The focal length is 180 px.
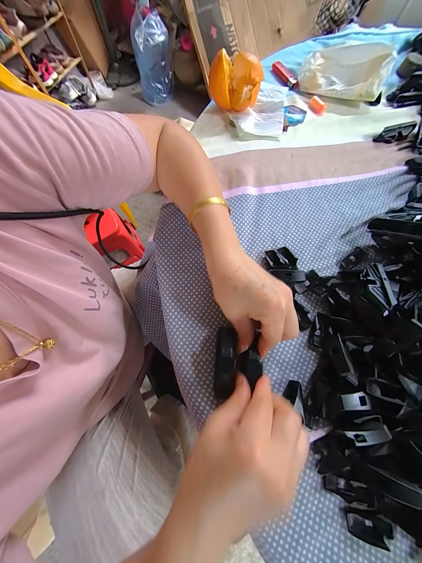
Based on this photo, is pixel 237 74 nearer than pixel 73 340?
No

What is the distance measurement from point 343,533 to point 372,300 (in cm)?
22.1

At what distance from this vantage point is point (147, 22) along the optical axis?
134.5 cm

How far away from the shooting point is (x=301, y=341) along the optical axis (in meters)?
0.220

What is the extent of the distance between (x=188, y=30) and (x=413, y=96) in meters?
2.124

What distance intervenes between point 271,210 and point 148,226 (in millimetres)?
1092

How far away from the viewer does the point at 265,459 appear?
122 millimetres

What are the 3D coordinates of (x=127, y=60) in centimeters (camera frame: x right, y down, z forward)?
(-82.8, -219.4, 182.0)

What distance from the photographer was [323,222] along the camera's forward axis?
27.5cm

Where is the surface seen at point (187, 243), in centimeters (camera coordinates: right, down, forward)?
(-3.4, -5.4, 25.8)

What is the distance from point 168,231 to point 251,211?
126mm

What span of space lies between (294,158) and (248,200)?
12.9 centimetres

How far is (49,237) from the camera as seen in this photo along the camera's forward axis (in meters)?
0.179

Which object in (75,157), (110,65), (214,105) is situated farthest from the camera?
(110,65)

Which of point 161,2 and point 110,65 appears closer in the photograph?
point 161,2

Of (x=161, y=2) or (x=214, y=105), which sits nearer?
(x=214, y=105)

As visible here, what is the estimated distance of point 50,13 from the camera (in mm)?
1170

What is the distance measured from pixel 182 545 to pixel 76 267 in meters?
0.242

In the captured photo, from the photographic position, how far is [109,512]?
0.230 m

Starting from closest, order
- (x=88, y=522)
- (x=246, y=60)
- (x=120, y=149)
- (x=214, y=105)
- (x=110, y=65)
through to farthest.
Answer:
1. (x=120, y=149)
2. (x=88, y=522)
3. (x=246, y=60)
4. (x=214, y=105)
5. (x=110, y=65)

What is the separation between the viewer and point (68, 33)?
1.413 metres

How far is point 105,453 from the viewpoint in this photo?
0.927 feet

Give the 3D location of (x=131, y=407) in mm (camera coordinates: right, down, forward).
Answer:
(-159, 250, 365)
